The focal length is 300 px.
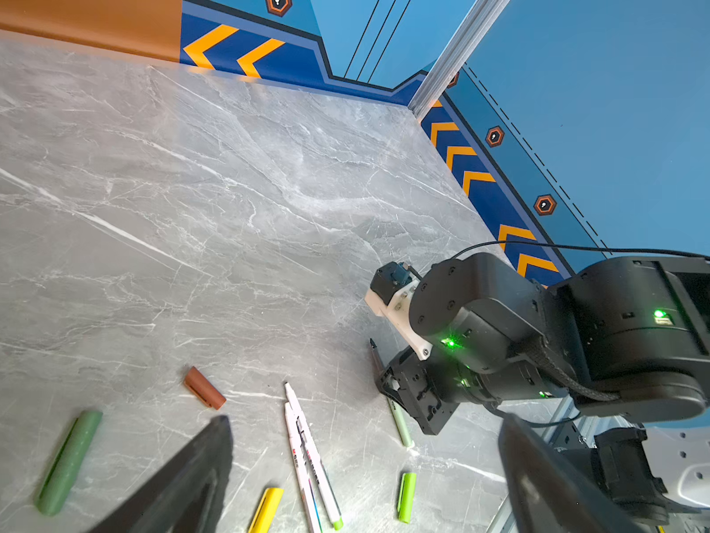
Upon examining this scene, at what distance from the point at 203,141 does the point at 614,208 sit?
741 millimetres

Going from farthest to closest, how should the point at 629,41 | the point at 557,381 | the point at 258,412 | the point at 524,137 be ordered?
the point at 524,137 > the point at 629,41 > the point at 258,412 > the point at 557,381

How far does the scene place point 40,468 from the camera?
218 millimetres

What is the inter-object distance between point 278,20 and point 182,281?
44.5cm

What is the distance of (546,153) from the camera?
0.635 meters

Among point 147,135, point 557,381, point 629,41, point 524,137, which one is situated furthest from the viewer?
point 524,137

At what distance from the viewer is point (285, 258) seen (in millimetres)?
389

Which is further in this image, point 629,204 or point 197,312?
point 629,204

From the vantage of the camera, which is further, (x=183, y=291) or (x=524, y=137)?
(x=524, y=137)

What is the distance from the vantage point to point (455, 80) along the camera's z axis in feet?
2.466

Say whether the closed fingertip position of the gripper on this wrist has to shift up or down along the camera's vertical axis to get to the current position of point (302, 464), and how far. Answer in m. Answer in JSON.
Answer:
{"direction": "down", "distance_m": 0.123}

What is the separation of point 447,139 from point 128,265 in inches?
29.88

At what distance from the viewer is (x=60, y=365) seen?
24.6 cm

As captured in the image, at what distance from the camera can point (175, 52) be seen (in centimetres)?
47.4

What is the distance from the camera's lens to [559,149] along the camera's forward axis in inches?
24.29

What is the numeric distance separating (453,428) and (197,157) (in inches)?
18.53

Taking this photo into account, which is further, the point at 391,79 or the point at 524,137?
the point at 391,79

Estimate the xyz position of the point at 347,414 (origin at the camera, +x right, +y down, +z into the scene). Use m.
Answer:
(-0.007, 0.153, 0.335)

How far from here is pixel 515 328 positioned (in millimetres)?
180

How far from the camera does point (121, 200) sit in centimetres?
32.6

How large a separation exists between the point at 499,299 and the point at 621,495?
1.193 feet

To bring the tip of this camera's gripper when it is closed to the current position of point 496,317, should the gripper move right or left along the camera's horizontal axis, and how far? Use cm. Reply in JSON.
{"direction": "right", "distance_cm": 8.3}

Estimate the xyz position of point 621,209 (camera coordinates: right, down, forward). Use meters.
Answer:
(0.526, -0.105, 0.562)

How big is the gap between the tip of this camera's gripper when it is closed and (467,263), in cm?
13.4

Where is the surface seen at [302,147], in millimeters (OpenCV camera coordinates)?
(-88, -188, 506)

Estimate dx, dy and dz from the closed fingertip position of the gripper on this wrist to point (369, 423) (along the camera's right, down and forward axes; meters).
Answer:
(0.014, 0.117, 0.247)

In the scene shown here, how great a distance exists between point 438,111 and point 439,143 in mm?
78
